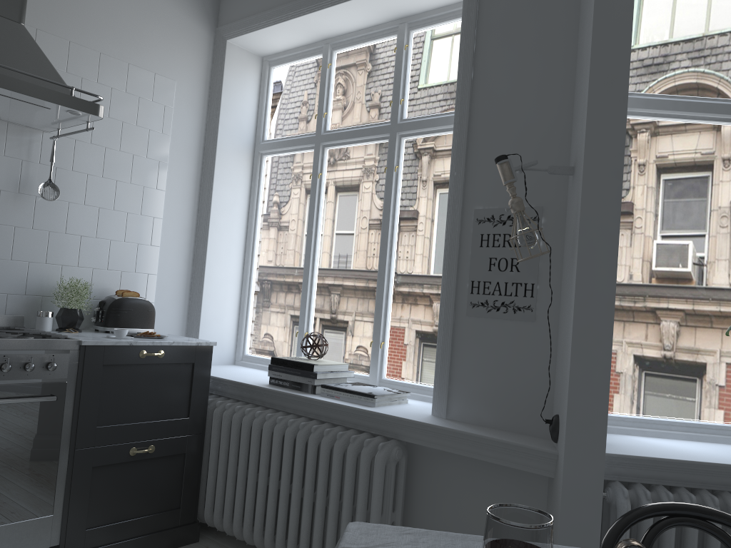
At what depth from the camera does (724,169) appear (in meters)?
2.75

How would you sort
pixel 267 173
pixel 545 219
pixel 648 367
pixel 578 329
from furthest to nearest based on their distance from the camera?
1. pixel 267 173
2. pixel 648 367
3. pixel 545 219
4. pixel 578 329

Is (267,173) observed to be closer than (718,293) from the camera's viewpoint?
No

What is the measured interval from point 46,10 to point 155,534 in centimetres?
267

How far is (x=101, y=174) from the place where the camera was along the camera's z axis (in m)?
3.45

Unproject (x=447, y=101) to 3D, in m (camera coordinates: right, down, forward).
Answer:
(0.43, -0.89, 3.27)

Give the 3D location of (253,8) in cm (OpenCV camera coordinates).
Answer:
(-67, -160, 380)

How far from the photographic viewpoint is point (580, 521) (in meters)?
2.07

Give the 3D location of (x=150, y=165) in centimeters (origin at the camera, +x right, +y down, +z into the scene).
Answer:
(-125, -63, 368)

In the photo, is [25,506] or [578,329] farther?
[25,506]

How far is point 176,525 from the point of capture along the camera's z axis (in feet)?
10.4

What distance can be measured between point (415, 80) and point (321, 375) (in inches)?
64.9

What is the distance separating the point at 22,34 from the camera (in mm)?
2795

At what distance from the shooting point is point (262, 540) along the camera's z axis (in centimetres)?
304

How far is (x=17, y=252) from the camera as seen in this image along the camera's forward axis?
3136 millimetres

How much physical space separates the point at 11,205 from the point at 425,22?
91.0 inches

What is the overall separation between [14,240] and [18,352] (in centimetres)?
79

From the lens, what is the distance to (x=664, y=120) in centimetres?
277

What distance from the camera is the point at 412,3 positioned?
328 centimetres

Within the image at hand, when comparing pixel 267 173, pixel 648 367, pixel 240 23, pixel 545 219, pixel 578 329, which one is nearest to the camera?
pixel 578 329

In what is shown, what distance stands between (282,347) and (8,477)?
166cm

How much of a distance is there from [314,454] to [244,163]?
2.05 meters

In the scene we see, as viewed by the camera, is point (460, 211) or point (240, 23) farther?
point (240, 23)
